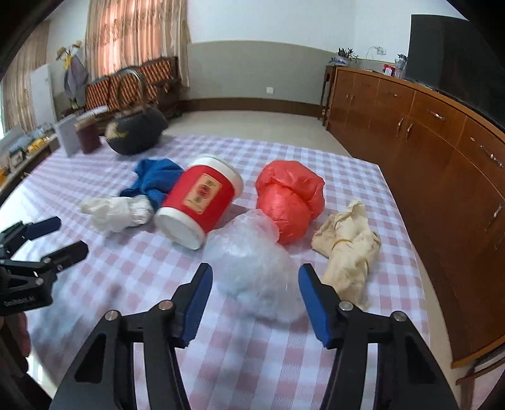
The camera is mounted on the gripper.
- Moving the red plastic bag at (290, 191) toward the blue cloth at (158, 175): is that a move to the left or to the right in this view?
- Left.
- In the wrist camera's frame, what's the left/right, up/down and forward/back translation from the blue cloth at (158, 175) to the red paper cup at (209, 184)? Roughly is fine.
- Right: 7 centimetres / down: 2 centimetres / back: 4 centimetres.
